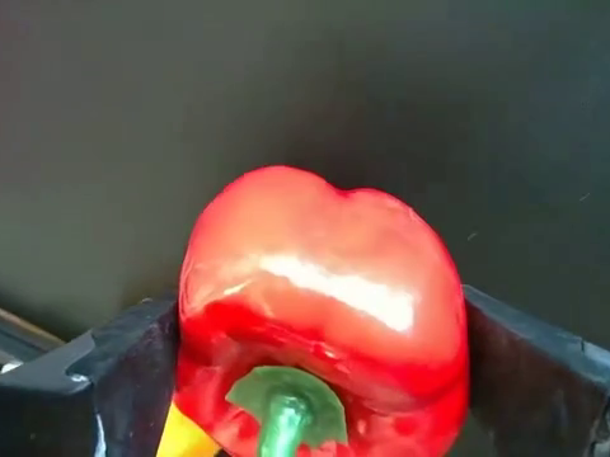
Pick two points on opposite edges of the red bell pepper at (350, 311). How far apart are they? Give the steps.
Physical span ≈ 5.8 cm
Endpoints: (179, 311), (465, 311)
Span in the image = 465 - 179 = 286 px
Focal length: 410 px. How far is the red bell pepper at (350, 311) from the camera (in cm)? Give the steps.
Distance = focal length · physical span / span in the image = 410 · 5.8 / 286 = 8.3 cm
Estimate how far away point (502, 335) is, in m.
0.076
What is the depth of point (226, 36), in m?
0.147
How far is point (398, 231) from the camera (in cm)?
8.8
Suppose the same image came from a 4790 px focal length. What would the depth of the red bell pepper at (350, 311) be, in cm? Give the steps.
Distance = focal length · physical span / span in the image = 4790 · 5.8 / 286 = 97.1 cm
